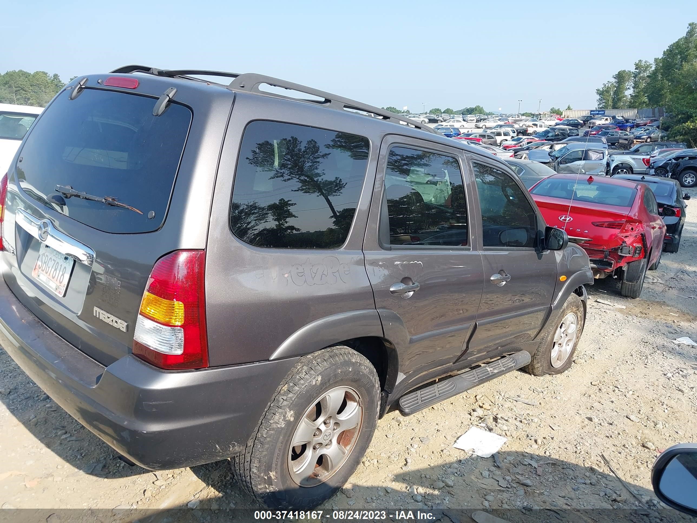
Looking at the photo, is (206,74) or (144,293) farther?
(206,74)

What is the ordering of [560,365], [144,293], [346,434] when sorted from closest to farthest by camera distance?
[144,293] < [346,434] < [560,365]

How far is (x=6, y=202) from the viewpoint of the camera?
9.62 ft

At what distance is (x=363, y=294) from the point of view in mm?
2529

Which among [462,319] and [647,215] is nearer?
[462,319]

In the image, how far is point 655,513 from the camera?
9.79ft

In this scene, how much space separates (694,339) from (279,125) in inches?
225

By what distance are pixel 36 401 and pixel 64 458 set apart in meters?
0.67

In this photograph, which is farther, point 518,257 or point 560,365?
point 560,365

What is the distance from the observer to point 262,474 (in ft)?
7.64

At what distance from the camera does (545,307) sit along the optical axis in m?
4.06

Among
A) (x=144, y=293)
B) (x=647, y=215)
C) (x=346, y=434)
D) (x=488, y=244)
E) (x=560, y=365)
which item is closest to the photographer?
(x=144, y=293)

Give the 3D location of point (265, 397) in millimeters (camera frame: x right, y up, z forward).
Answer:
(-351, -572, 2238)

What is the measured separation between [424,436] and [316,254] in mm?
1756

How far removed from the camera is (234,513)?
2602 millimetres

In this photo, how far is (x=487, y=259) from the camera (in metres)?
3.35

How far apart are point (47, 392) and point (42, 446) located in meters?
0.82

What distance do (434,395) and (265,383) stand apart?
4.51 ft

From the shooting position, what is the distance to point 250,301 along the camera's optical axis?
6.95ft

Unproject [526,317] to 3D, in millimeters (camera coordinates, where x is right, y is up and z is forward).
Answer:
(1304, -412, 3877)

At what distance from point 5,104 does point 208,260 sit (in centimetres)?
962

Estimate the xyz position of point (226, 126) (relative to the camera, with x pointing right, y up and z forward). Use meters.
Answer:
(-0.49, 0.54, 2.11)

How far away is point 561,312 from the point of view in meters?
4.34
